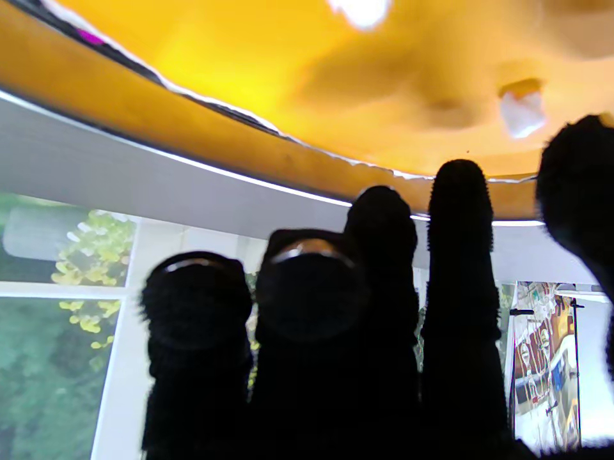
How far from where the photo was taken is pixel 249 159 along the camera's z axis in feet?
0.378

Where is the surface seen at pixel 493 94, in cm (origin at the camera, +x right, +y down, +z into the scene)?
(5.1, -3.7, 9.1)

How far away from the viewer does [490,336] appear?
0.291ft

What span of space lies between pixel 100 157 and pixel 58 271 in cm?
19.0

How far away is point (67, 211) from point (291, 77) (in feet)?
1.085

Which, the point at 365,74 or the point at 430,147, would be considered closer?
the point at 365,74

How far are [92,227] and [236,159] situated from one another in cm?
30.5

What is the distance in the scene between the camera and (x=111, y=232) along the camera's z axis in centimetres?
36.7

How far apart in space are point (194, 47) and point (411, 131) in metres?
0.068

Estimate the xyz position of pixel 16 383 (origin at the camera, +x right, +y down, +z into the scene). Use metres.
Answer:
(-0.244, 0.129, 0.322)

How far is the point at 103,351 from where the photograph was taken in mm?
363

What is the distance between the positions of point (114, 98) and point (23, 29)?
0.066ft

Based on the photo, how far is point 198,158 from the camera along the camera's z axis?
106 mm

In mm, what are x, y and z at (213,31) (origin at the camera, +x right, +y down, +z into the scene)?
(-21, -45, 81)

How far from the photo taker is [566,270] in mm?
534

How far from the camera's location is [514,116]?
94mm

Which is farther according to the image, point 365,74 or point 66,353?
point 66,353

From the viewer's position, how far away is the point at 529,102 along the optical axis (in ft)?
0.294

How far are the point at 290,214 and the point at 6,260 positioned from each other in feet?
0.782

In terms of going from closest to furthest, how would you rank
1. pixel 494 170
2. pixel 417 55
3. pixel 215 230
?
pixel 417 55
pixel 494 170
pixel 215 230

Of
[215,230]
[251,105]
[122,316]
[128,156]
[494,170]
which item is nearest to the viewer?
[251,105]

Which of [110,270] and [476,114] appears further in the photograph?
[110,270]

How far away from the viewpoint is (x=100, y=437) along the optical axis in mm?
361
